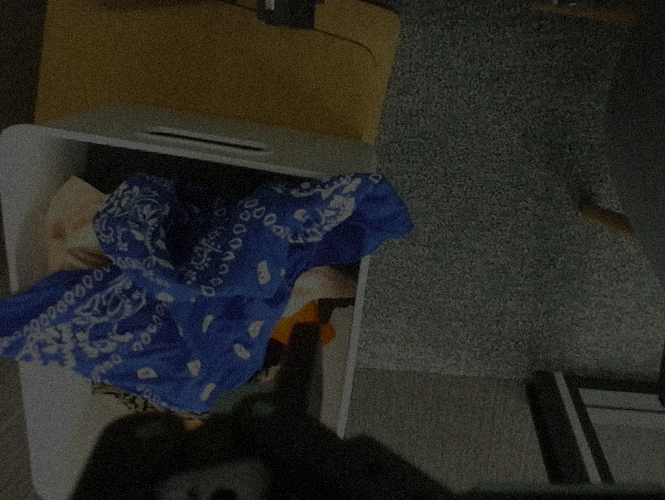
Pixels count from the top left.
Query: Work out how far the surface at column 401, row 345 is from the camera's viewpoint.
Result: Approximately 1.483 m.
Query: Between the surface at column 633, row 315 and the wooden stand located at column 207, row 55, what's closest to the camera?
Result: The wooden stand located at column 207, row 55.
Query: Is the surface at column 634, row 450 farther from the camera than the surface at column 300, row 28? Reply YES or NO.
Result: YES.
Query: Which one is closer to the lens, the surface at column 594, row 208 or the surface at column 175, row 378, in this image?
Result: The surface at column 175, row 378.
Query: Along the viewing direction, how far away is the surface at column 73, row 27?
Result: Approximately 0.615 m.
